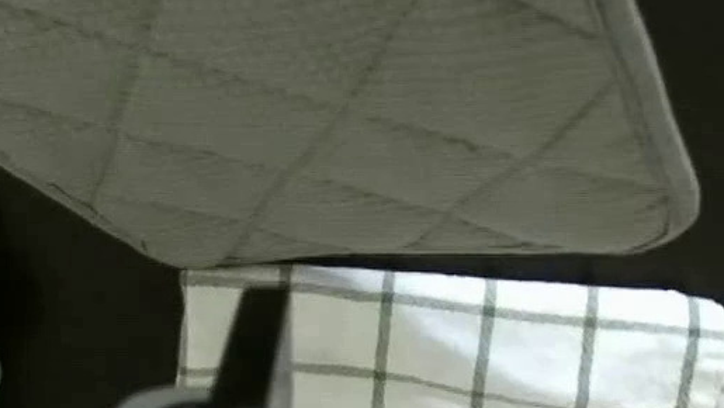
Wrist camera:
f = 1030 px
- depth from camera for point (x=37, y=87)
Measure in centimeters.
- Estimated at 27.8 cm.
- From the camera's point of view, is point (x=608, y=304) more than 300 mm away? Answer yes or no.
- yes
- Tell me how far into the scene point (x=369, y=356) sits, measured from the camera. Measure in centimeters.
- I'd estimate 39.7 cm.
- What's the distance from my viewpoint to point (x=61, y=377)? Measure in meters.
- About 0.425 m.
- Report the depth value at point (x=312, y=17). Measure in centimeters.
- Its depth is about 24.1 cm.
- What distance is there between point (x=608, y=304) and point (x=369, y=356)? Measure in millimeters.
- My estimate is 94 mm.
